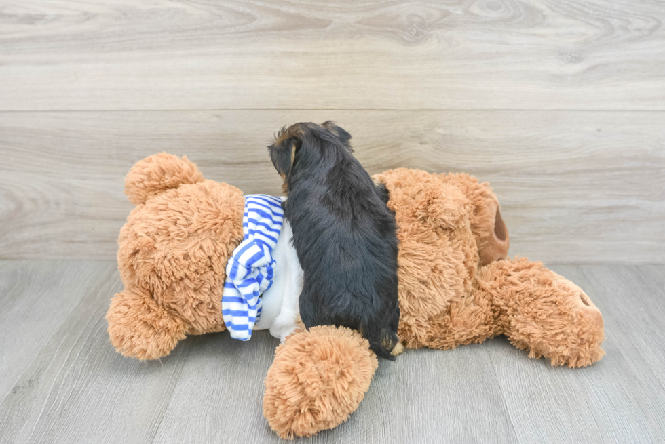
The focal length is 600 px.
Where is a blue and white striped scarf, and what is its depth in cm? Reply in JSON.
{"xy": [252, 265], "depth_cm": 61.6}
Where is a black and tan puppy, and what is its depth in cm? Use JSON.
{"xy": [339, 234], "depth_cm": 58.2}
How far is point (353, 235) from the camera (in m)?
0.58
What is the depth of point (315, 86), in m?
0.74
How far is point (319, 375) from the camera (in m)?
0.55
